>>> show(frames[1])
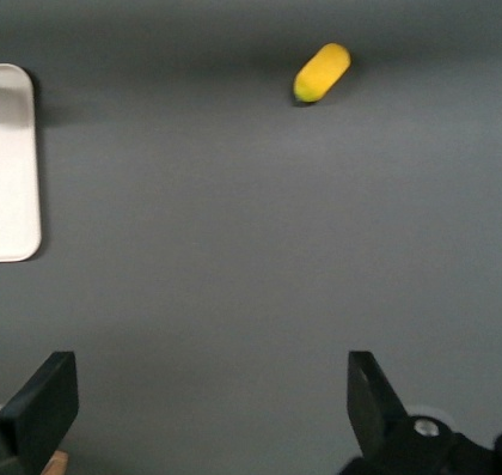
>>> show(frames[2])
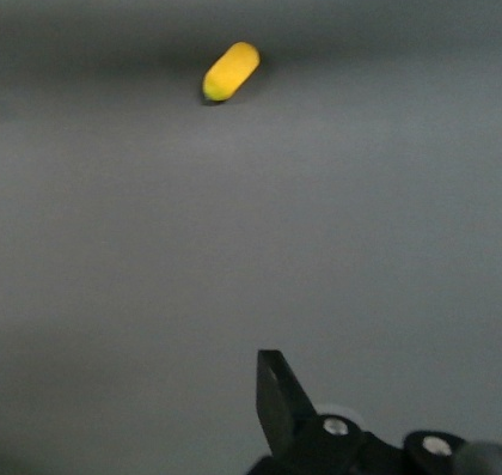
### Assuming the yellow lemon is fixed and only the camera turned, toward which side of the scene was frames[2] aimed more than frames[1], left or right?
Right.

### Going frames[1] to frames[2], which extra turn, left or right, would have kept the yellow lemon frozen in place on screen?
Left.

